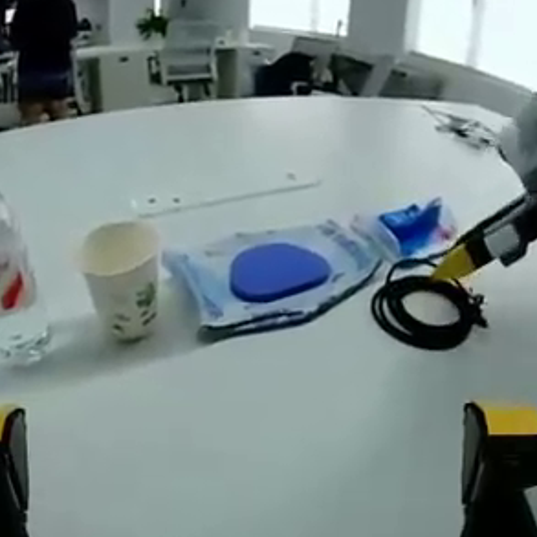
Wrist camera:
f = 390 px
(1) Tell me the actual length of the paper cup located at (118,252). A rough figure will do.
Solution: 96 mm
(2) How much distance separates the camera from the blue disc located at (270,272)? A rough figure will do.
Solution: 384 mm
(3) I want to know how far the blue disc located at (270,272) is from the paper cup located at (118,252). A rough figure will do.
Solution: 150 mm
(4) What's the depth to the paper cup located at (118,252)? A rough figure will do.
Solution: 321 mm
